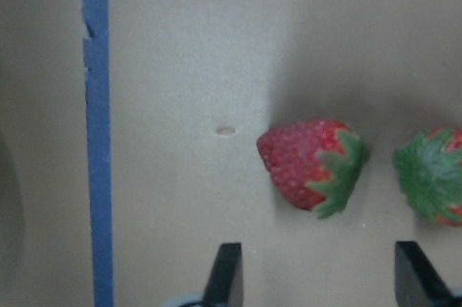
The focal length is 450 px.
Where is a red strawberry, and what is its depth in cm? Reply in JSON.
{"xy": [313, 158], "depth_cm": 13.3}
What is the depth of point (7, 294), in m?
0.214
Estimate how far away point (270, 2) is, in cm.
14.3
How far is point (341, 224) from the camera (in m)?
0.170
